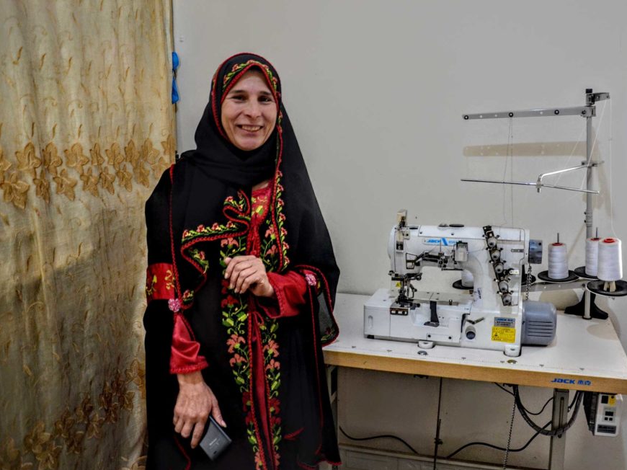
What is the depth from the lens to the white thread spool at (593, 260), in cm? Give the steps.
Edge pixels: (593, 237), (590, 277)
Actual size across the line of sight ≈ 12.2 cm
Apparent size = √((593 - 590)² + (277 - 237)²) = 40 px
Focal length ≈ 560 px
Depth = focal length × actual size / apparent size = 560 × 12.2 / 40 = 170.8 cm
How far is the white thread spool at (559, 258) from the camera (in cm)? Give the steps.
Edge pixels: (557, 241), (557, 280)
Actual size across the line of sight ≈ 12.1 cm
Apparent size = 280 - 241 = 39 px
Depth = focal length × actual size / apparent size = 560 × 12.1 / 39 = 173.7 cm
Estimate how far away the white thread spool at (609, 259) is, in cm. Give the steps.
Edge pixels: (610, 237), (609, 282)
Actual size across the line of sight ≈ 13.0 cm
Apparent size = √((610 - 609)² + (282 - 237)²) = 45 px
Depth = focal length × actual size / apparent size = 560 × 13.0 / 45 = 161.8 cm
